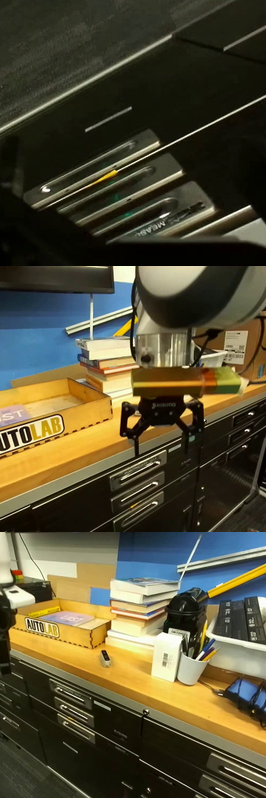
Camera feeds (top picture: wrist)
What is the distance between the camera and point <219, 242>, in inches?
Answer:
4.0 inches
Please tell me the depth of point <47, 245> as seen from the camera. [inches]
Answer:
3.2 inches
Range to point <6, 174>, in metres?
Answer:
0.122 metres
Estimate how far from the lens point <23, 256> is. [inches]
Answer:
3.6 inches
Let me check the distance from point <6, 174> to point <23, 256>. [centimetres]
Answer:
3.8 centimetres
